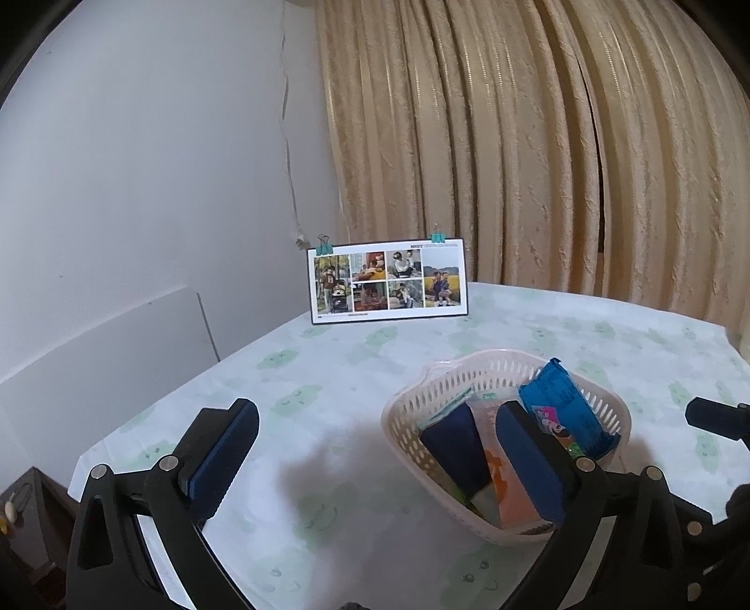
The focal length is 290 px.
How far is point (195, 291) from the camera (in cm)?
76.8
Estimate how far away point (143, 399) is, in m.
0.623
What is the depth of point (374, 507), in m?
0.192
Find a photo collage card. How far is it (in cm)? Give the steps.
Location: (388, 281)
Endpoints: (308, 286), (466, 276)
Apparent span = √((466 - 308)² + (286 - 276)²) = 158 px
True span ≈ 29.5 cm
Distance from the camera = focal length · true span / apparent span = 290 · 29.5 / 158 = 54.1 cm
